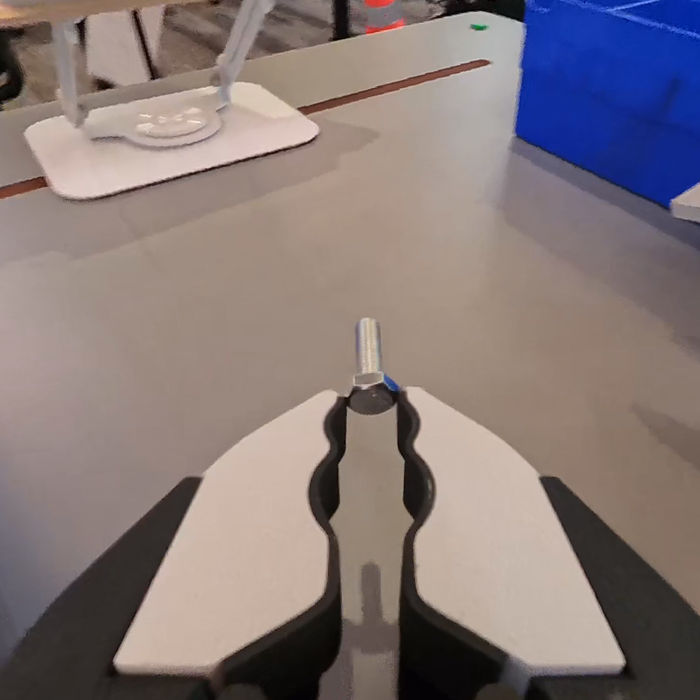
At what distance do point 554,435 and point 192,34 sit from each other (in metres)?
3.867

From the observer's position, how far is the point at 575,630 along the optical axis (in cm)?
6.0

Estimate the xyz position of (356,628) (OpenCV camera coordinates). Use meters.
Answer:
(0.003, 0.104, 0.168)

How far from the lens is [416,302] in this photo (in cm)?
31.0

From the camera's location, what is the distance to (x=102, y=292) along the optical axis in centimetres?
32.5

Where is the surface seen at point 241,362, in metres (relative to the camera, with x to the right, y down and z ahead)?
(-0.058, 0.010, 0.275)

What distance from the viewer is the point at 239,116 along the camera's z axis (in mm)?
515

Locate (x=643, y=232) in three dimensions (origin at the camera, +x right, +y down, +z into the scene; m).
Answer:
(0.212, -0.080, 0.361)

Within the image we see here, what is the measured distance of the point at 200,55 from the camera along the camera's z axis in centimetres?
314.2

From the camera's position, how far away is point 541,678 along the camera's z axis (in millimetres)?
54

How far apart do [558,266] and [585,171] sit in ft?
0.479

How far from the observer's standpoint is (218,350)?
0.283 metres

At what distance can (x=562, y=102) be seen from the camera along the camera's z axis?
1.395 feet

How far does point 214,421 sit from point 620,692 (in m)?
0.217

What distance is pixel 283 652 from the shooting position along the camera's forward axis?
61 millimetres
